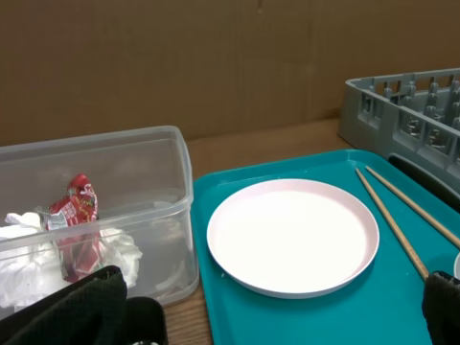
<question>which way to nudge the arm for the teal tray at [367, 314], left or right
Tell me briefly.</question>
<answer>Right, that's it.</answer>
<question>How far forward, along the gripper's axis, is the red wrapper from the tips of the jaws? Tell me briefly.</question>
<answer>About 208 mm, forward only.</answer>
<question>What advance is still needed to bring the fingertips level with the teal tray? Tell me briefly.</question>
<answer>The teal tray: 120 mm.</answer>
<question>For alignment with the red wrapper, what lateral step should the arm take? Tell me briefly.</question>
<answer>About 216 mm to the left, I think.</answer>
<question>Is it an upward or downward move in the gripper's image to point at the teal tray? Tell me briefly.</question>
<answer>Looks like down.</answer>
